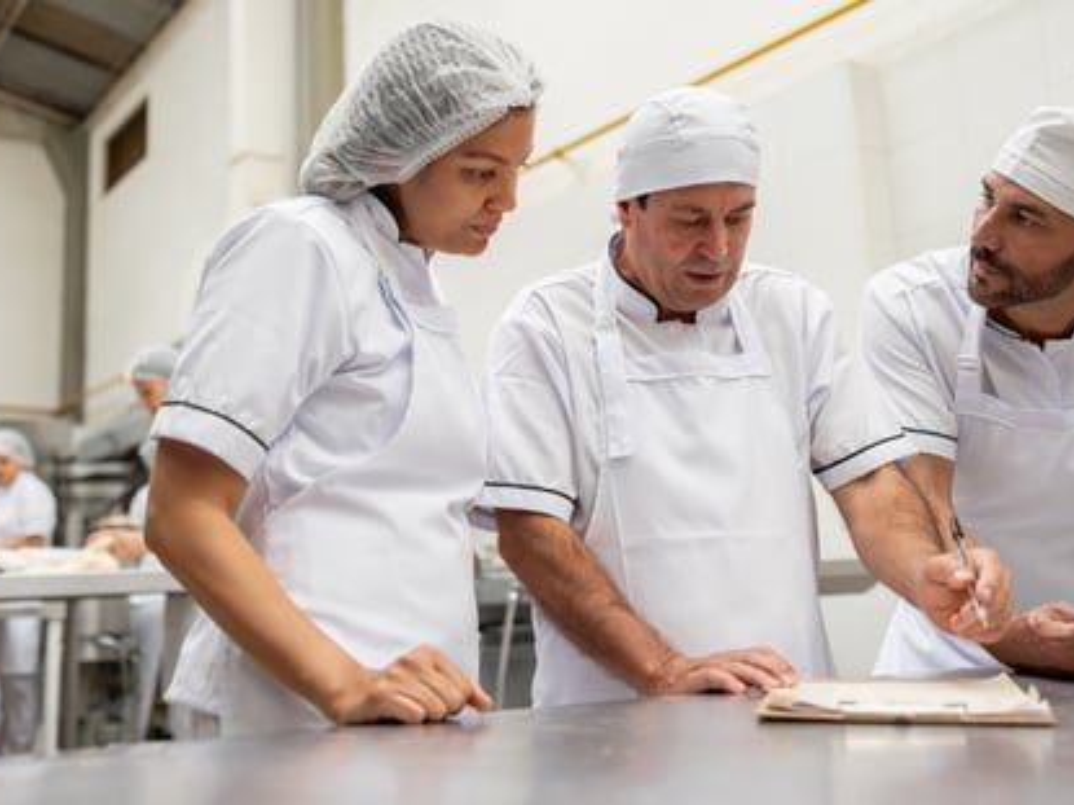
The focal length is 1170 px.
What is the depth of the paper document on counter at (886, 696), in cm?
86.0
